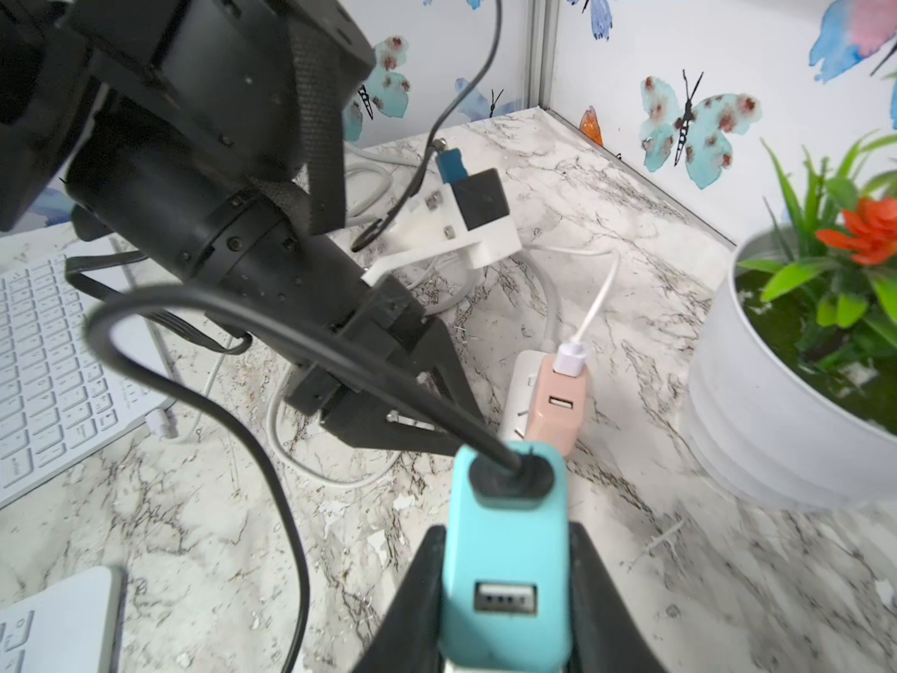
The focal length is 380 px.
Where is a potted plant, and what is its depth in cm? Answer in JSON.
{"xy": [852, 384], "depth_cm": 17.6}
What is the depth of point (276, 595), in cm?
20.1
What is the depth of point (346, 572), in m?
0.208
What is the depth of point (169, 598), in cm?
20.1
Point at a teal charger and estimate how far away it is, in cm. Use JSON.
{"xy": [505, 599], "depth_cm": 6.9}
